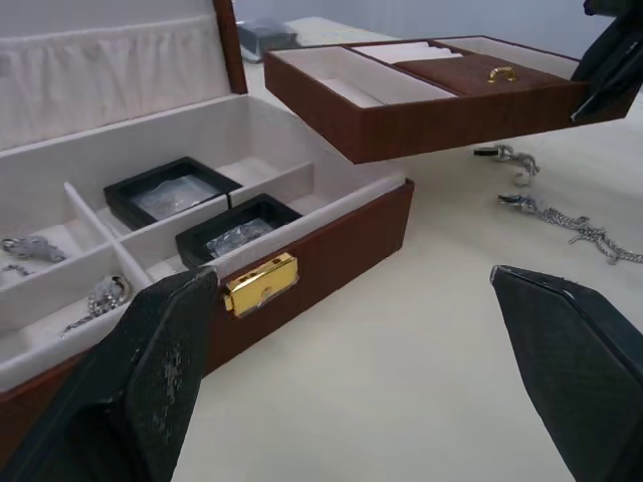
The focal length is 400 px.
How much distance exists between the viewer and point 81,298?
212mm

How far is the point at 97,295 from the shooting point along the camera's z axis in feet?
0.66

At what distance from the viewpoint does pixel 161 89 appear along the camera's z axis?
30.3 cm

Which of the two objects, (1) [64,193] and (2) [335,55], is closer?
(1) [64,193]

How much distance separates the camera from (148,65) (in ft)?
0.96

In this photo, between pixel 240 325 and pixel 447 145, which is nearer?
pixel 240 325

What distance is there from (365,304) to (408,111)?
107 mm

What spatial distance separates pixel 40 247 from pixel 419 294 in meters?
0.23

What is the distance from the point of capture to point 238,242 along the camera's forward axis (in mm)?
233

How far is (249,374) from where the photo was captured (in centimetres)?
18.9

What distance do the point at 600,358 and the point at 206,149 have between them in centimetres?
30.4

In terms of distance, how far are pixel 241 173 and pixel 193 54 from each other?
0.10 metres

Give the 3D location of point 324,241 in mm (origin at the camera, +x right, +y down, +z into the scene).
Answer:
(1, 2, 199)

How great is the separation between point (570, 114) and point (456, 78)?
0.08 metres

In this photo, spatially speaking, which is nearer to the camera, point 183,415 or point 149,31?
point 183,415

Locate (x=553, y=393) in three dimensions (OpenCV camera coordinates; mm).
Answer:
(45, 30, 76)

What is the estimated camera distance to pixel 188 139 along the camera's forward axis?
308mm

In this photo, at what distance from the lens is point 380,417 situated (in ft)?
0.57

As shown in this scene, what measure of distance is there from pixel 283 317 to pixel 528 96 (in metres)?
0.19

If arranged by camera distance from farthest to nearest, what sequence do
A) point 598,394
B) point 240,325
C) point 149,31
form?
point 149,31 > point 240,325 > point 598,394

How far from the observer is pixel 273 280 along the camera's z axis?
17.8 cm

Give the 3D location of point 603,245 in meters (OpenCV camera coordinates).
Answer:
(0.194, 0.006, 0.270)

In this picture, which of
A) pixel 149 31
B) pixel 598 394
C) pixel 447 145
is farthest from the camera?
pixel 149 31
